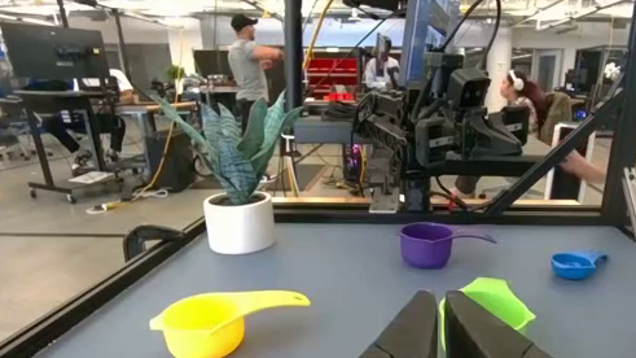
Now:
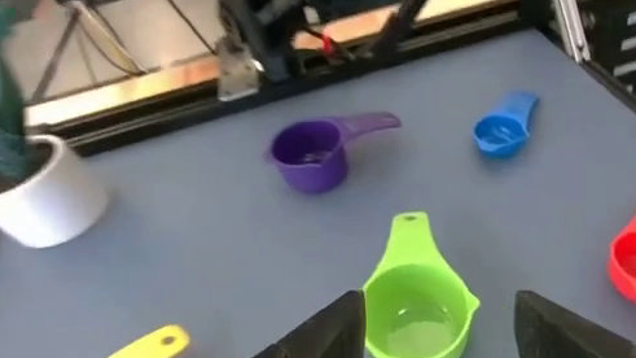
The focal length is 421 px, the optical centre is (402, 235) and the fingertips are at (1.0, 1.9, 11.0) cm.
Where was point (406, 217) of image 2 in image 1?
[488, 278]
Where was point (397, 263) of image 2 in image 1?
[473, 289]
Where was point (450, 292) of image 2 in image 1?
[510, 309]
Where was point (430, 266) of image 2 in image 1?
[500, 295]
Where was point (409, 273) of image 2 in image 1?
[483, 297]
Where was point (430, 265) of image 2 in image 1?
[501, 295]
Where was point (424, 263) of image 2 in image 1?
[496, 293]
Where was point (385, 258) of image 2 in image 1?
[465, 287]
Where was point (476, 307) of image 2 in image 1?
[531, 318]
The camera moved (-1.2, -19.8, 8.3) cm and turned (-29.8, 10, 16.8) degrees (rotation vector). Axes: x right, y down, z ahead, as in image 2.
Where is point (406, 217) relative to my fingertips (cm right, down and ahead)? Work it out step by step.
In image 1: (488, 278)
Lens distortion: small
With the camera's turn undone = (488, 278) rotated by (29.8, -10, -16.8) degrees = (392, 33)
Disparity in y = 33 - 217 = -184 px
Pixels from centre = 33 - 235 = -202 px
Depth = (focal length × move down - pixels from centre × move ahead) / disparity = (421 × (-19.8) - (-202) × 8.3) / (-184) = (-8335.8 - (-1676.6)) / (-184) = -6659.2 / (-184) = 36.2 cm
Right of the camera = (x - centre x) × depth / focal length = (406 - 402) × 36.2 / 421 = 0.3 cm
Down from the camera = (y - centre y) × depth / focal length = (217 - 235) × 36.2 / 421 = -1.5 cm
Offset = (right, down, depth) - fingertips = (0.3, -1.5, 36.2) - (1.0, 1.9, 11.0) = (-0.7, -3.4, 25.2) cm
Between the fingers? no
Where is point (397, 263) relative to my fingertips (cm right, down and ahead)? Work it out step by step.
In image 1: (473, 289)
Lens distortion: small
With the camera's turn undone = (473, 289) rotated by (29.8, -10, -16.8) degrees = (380, 50)
Disparity in y = 50 - 263 = -213 px
Pixels from centre = 50 - 235 = -185 px
Depth = (focal length × move down - pixels from centre × move ahead) / disparity = (421 × (-19.8) - (-185) × 8.3) / (-213) = (-8335.8 - (-1535.5)) / (-213) = -6800.3 / (-213) = 31.9 cm
Right of the camera = (x - centre x) × depth / focal length = (397 - 402) × 31.9 / 421 = -0.4 cm
Down from the camera = (y - centre y) × depth / focal length = (263 - 235) × 31.9 / 421 = 2.1 cm
Offset = (right, down, depth) - fingertips = (-0.4, 2.1, 31.9) - (1.0, 1.9, 11.0) = (-1.4, 0.2, 20.9) cm
Between the fingers? no
